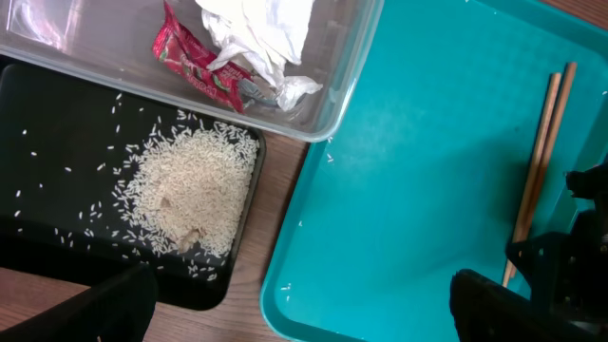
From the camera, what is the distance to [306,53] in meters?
0.294

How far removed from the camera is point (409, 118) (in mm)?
322

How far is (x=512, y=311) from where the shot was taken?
0.069m

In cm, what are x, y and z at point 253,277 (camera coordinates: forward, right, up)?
(33.3, -5.8, -11.4)

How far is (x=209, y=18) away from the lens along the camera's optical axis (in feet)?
0.833

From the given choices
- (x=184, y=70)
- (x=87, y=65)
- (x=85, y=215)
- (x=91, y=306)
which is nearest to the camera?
(x=91, y=306)

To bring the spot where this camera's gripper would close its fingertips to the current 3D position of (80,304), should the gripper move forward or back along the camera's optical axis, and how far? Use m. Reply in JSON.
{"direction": "back", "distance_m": 0.030}

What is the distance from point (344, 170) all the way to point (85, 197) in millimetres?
263

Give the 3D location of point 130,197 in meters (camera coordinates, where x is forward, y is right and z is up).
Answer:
(0.310, -0.178, -0.025)

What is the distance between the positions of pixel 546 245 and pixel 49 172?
463mm

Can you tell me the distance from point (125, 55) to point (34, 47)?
7.8 cm

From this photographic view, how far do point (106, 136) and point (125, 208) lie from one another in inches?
2.92

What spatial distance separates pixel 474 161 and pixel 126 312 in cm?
34.5

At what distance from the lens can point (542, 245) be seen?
0.263 metres

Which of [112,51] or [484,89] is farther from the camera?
[484,89]

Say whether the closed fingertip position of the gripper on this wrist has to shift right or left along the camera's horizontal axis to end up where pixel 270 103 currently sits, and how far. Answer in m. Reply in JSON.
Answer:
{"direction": "left", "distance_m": 0.031}

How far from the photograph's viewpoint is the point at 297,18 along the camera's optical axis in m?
0.278

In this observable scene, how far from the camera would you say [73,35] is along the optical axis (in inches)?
11.17

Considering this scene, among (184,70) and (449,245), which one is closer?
(184,70)

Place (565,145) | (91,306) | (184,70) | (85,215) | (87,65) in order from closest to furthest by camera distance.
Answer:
(91,306) < (184,70) < (87,65) < (85,215) < (565,145)

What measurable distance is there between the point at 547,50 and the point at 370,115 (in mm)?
203

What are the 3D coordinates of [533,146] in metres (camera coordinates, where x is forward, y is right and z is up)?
(0.336, 0.250, 0.028)

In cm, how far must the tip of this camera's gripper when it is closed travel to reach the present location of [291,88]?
21.1

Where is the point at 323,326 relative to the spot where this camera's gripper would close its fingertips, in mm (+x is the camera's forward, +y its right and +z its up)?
(251, 20, -140)

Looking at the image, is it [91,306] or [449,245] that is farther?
[449,245]

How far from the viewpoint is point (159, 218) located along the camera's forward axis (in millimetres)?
315

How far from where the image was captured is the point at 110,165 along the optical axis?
30.5 centimetres
